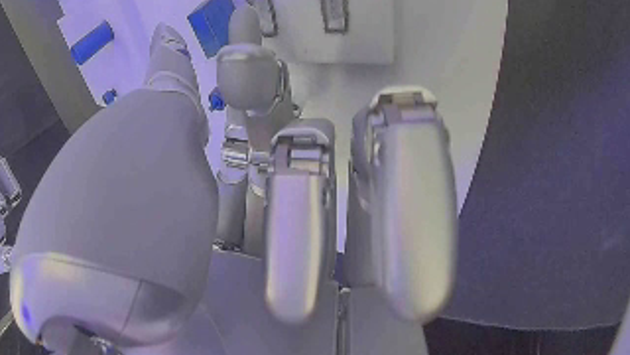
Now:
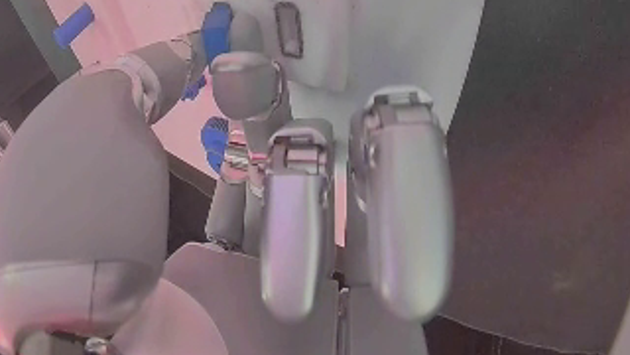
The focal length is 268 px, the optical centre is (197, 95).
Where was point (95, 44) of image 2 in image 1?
[112, 66]
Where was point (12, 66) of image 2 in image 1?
[19, 114]
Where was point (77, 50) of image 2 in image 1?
[91, 81]
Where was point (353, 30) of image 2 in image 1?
out of view
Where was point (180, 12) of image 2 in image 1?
hidden
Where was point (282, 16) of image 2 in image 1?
out of view
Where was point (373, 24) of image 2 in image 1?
out of view
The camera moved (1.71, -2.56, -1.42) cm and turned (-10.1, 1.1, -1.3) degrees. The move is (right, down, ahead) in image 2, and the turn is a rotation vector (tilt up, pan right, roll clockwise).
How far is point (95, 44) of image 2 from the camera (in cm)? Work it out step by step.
In image 1: (112, 66)
Lens distortion: too large to triangulate
Depth by eye ≈ 26.9 cm
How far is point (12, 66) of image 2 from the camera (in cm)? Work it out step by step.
In image 1: (19, 114)
Lens distortion: too large to triangulate
Depth by eye ≈ 97.1 cm
